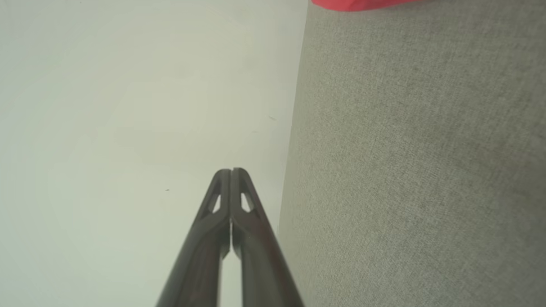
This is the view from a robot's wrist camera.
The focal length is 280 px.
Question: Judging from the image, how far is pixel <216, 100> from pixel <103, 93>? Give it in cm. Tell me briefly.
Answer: The distance is about 23 cm.

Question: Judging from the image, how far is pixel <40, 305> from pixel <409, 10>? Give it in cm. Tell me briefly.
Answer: The distance is about 98 cm.

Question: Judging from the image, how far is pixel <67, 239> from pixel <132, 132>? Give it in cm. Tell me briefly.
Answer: The distance is about 34 cm.

